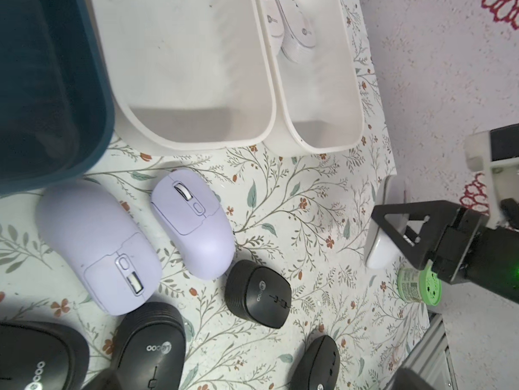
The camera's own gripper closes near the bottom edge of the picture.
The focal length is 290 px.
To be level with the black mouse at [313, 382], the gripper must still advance 16.6 cm.
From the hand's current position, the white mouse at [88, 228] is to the left.
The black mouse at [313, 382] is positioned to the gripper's right.
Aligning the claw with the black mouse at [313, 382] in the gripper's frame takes 6.4 cm right and 23.5 cm down.
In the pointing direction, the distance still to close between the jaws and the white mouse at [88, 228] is 12.7 cm.
